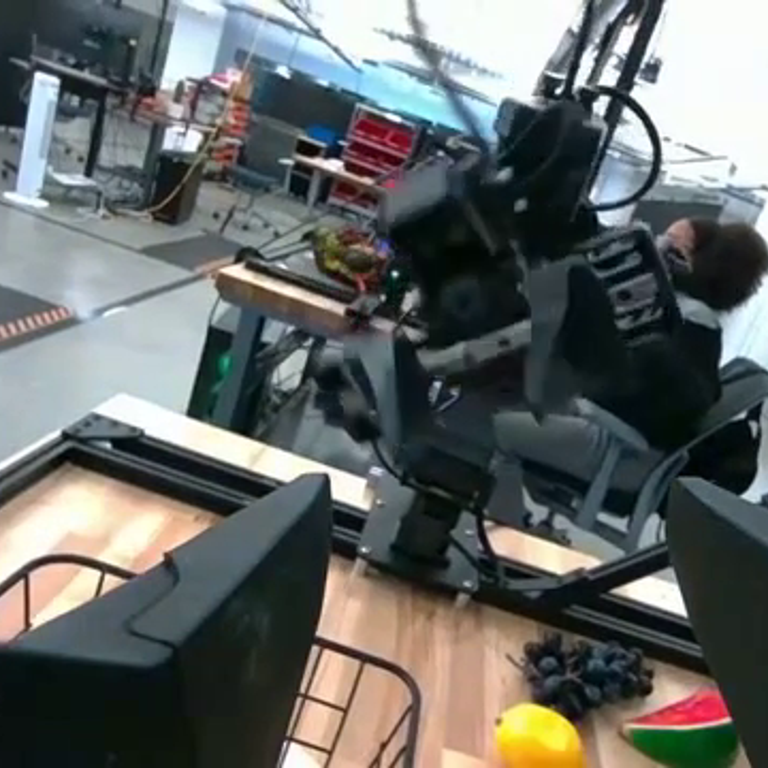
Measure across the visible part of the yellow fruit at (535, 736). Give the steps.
Real size ≈ 5.9 cm
Opposite edges: (496, 736), (577, 736)
Apparent size = 577 - 496 = 81 px
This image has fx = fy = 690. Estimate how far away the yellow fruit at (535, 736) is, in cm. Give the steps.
Distance from the camera = focal length · real size / apparent size = 690 · 5.9 / 81 = 50.3 cm
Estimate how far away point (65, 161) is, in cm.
532.3
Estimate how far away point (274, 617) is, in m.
0.079
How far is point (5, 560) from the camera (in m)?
0.528
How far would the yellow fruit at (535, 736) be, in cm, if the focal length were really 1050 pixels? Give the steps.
Distance from the camera = focal length · real size / apparent size = 1050 · 5.9 / 81 = 76.5 cm
